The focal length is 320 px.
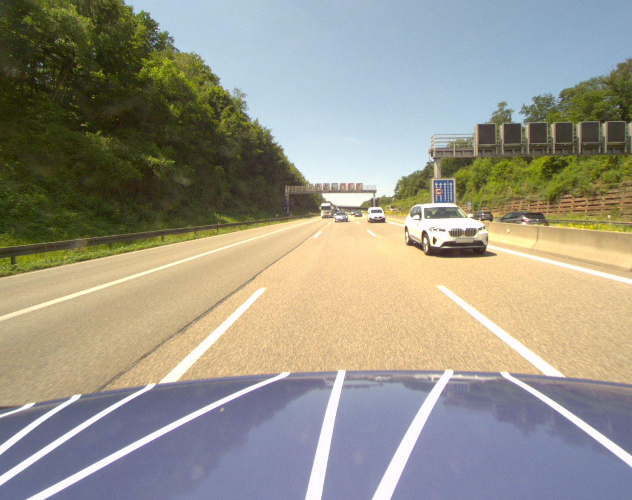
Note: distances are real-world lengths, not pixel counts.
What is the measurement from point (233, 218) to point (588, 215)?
39701 millimetres

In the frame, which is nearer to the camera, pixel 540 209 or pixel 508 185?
pixel 540 209

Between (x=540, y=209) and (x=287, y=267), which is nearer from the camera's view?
(x=287, y=267)

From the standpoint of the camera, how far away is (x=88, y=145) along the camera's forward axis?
79.2 feet

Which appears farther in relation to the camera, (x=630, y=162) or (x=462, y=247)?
(x=630, y=162)

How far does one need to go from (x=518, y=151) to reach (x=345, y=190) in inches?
1944

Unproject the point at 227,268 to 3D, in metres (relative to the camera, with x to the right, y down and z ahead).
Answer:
(-2.65, 0.52, 10.08)

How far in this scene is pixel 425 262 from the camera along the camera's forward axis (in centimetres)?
941

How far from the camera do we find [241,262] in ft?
36.2

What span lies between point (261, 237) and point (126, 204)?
42.9ft

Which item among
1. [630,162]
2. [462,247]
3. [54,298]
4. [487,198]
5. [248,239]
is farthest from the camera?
[487,198]

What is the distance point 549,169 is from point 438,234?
4518 cm

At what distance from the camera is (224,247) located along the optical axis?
1625 cm

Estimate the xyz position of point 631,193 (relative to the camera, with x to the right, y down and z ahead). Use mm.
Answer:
(32273, -5635, 29529)

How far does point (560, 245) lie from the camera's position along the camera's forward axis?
867 cm

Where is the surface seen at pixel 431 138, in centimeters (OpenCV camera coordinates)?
(895, -856, 2303)

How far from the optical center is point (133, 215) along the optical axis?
23.6 metres

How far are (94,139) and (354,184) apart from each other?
53894mm

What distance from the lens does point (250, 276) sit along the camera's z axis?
28.3 ft

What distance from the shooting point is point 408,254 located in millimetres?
11099

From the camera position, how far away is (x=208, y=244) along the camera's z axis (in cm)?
1785

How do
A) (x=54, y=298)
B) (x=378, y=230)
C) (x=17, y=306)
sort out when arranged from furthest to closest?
(x=378, y=230) > (x=54, y=298) > (x=17, y=306)

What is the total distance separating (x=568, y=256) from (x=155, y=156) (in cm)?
2960
